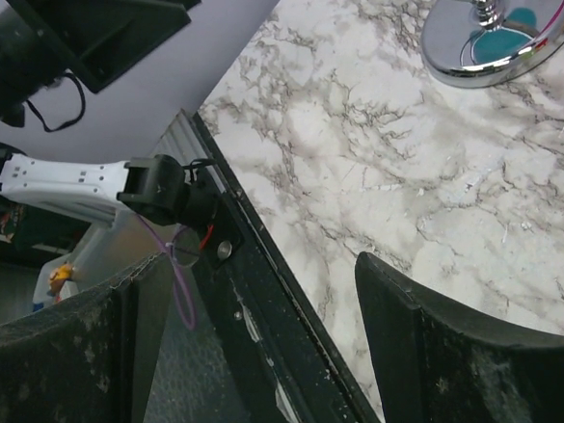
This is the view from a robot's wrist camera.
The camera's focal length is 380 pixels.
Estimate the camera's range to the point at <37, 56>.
It's roughly 278mm from the lens.
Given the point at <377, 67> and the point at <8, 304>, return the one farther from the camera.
I think the point at <8, 304>.
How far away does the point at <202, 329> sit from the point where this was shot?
It's about 548mm away.
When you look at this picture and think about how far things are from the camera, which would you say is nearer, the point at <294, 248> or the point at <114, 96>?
The point at <294, 248> is closer.
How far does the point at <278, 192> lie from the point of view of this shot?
I'd say 535mm.
